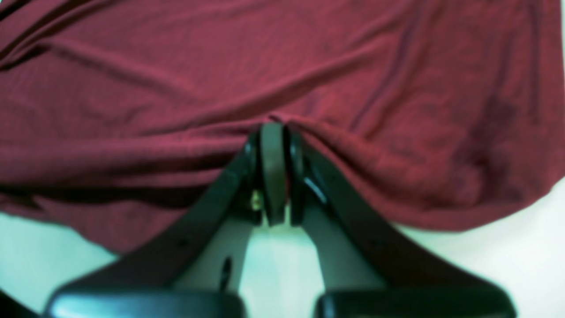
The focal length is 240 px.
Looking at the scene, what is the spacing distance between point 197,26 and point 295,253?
8.00 inches

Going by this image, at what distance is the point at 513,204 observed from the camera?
14.3 cm

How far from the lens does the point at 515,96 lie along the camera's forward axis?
6.10 inches

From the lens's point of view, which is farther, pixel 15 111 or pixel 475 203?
pixel 15 111

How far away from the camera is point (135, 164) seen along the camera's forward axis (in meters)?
0.172

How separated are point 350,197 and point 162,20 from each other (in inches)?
9.39

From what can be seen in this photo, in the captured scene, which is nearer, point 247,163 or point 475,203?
point 247,163

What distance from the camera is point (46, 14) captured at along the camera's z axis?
249 millimetres

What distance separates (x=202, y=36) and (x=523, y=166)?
0.820 ft

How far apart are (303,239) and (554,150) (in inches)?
6.50

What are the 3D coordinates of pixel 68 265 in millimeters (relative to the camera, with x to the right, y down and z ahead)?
(-172, 85, 191)

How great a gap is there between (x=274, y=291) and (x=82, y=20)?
0.308 meters

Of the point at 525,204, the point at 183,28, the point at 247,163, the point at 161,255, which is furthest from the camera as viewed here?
the point at 183,28

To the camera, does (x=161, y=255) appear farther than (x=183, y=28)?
No

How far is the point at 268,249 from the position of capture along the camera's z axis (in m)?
0.165

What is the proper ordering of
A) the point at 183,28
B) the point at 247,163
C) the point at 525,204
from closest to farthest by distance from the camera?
1. the point at 247,163
2. the point at 525,204
3. the point at 183,28

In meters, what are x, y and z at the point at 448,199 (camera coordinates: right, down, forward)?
(0.101, 0.025, 0.148)

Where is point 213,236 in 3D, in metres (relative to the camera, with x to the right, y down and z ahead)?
(-0.017, 0.019, 0.060)

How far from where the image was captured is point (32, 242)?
20.0cm

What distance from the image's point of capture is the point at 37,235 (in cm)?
20.0

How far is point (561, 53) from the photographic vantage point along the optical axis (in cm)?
15.6

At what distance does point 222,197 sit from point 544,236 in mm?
188

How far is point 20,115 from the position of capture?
231 mm
